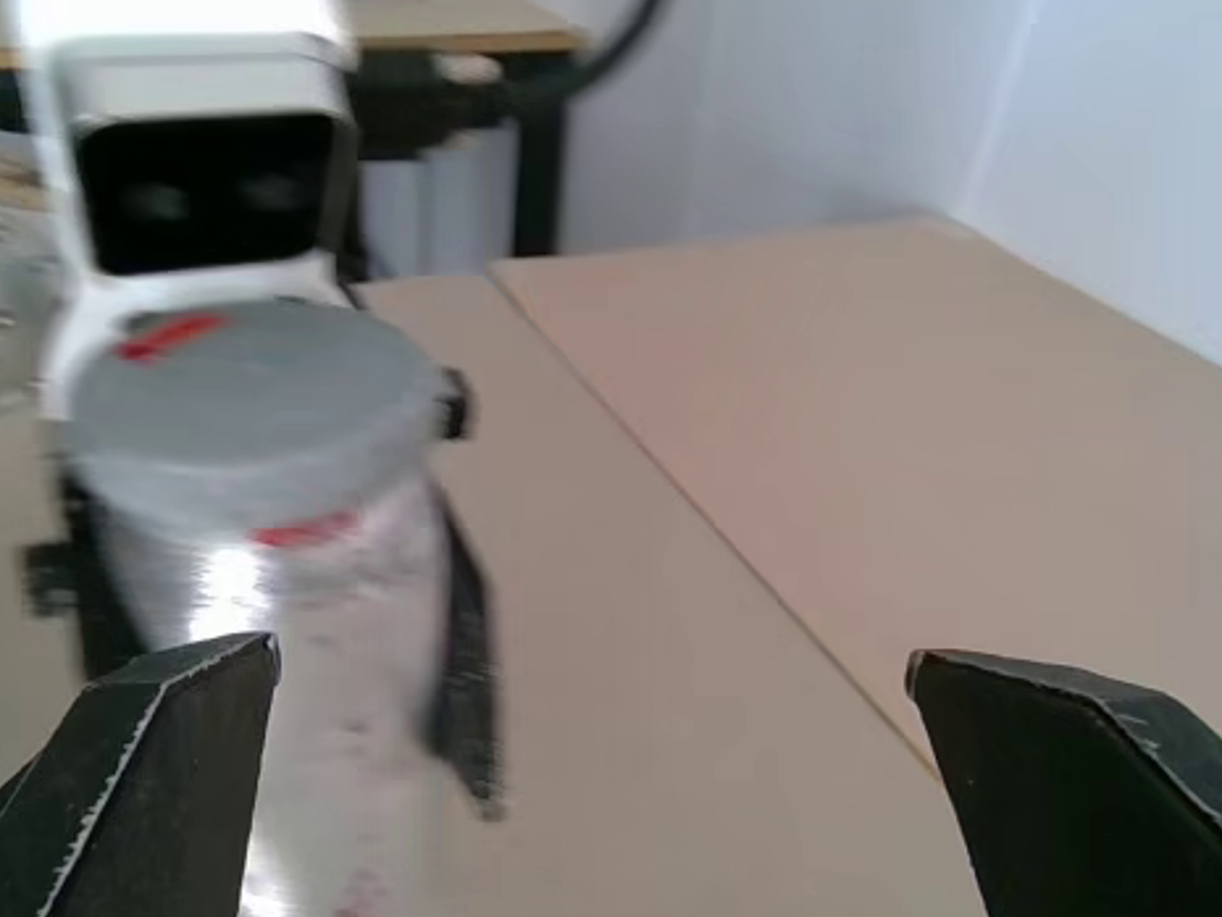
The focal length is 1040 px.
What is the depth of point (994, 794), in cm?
8.8
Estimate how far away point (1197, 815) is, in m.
0.066
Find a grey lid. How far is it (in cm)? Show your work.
Pixel: (237, 419)
Edge pixels: (65, 444), (442, 391)
Size in the image = √((442 − 65)² + (444 − 391)²) = 381 px
True size ≈ 4.9 cm
Distance = focal length × true size ÷ size in the image = 1040 × 4.9 ÷ 381 = 13.4 cm
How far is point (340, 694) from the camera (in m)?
0.146
